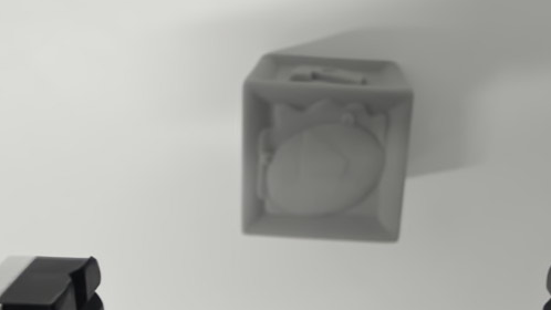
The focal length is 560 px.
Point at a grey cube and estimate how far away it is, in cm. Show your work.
Pixel: (324, 120)
Edges: (243, 142), (406, 153)
Size in the image = √((406 - 243)² + (153 - 142)²) = 163 px
Real size ≈ 5.2 cm
Depth = focal length × real size / size in the image = 560 × 5.2 / 163 = 17.9 cm
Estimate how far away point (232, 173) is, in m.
0.24
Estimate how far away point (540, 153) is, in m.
0.23
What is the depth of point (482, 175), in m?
0.24
